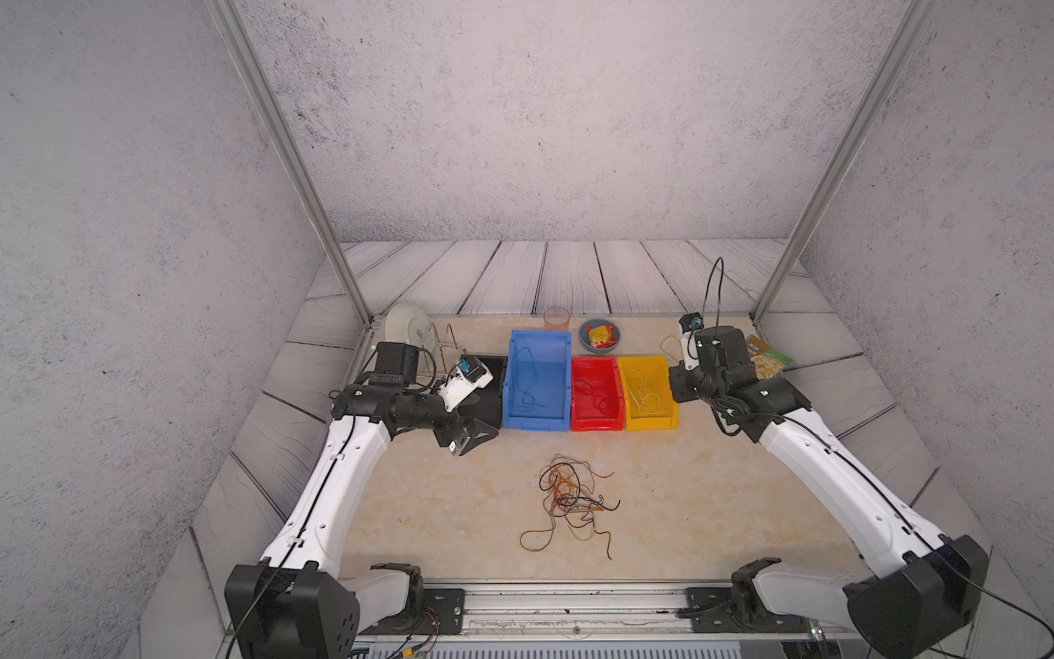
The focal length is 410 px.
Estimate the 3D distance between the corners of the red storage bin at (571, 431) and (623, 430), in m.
0.125
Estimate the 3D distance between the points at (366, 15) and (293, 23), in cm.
13.5
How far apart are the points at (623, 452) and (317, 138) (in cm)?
95.8
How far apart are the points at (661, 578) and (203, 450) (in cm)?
83.0
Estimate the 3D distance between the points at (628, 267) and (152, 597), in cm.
111.9
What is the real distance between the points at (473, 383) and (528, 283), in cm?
57.4
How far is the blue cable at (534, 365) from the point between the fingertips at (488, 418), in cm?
37.3
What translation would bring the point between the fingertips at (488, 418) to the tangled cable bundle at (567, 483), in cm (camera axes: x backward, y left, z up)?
-12.9, -15.1, -16.1
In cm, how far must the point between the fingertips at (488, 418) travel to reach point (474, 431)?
9.8
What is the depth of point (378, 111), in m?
0.848
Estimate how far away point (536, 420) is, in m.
0.960
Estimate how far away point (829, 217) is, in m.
0.973
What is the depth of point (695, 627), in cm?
72.3
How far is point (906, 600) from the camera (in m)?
0.385
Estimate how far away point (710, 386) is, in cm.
61.7
